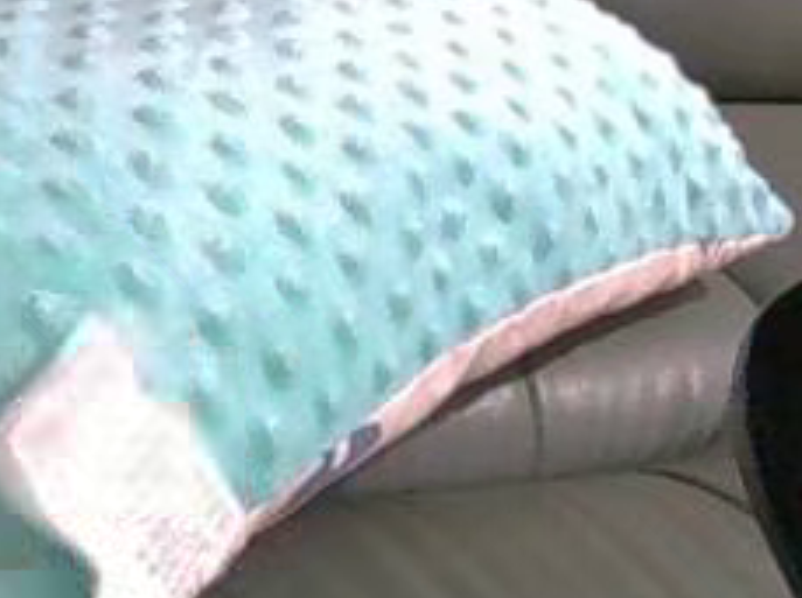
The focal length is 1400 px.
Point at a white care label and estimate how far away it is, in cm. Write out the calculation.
Pixel: (106, 463)
Endpoints: (43, 375), (191, 596)
Size in the image = sqrt((191 - 43)^2 + (596 - 375)^2) = 266 px
True size: about 5.3 cm
Depth = focal length * true size / size in the image = 1400 * 5.3 / 266 = 27.9 cm
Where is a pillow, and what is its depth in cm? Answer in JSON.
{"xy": [169, 218], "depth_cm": 33.1}
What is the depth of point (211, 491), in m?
0.291
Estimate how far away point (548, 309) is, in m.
0.438
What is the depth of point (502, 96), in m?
0.451
